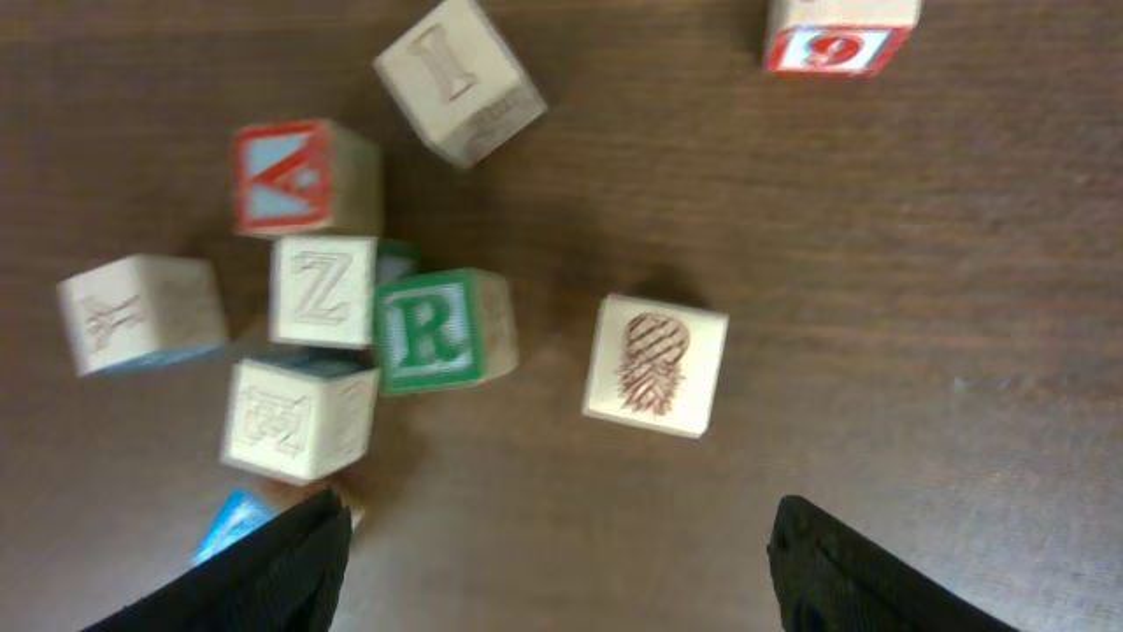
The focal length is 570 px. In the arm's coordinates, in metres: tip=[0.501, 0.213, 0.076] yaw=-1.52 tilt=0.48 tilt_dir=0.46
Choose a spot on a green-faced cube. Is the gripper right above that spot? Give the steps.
Green-faced cube: pixel (446, 344)
Spot straight below the gripper: (611, 429)
Gap right in the image ≈ -0.041 m
Gap up in the image ≈ 0.026 m
Image right, in the arm's axes = (cos(yaw), sin(yaw)) = (cos(-1.52), sin(-1.52)) = (0.051, -0.999)
Image up, in the arm's axes = (-sin(yaw), cos(yaw)) = (0.999, 0.051)
Move = gap right × image right + gap up × image up = -0.041 × (0.051, -0.999) + 0.026 × (0.999, 0.051) = (0.024, 0.042) m
New position = tip + move = (0.501, 0.213) + (0.024, 0.042) = (0.525, 0.255) m
Length of the move = √(0.024² + 0.042²) = 0.048 m
Lined up (within 0.02 m)? 0.048 ≥ 0.02, so no
